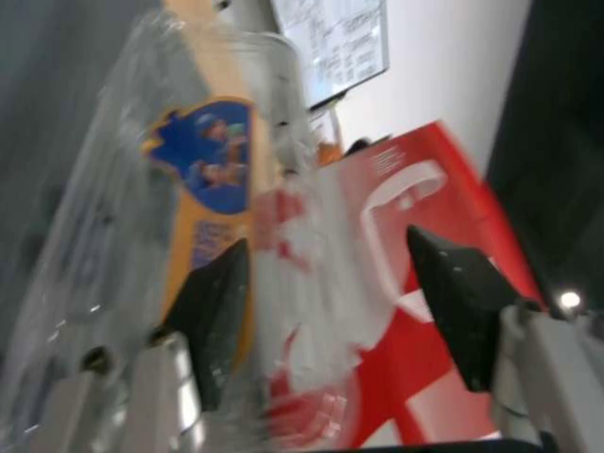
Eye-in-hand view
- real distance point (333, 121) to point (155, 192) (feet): 10
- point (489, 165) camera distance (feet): 13
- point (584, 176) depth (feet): 10
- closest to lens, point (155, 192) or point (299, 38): point (155, 192)
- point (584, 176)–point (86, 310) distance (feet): 14
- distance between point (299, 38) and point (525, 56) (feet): 7
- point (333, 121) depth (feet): 11
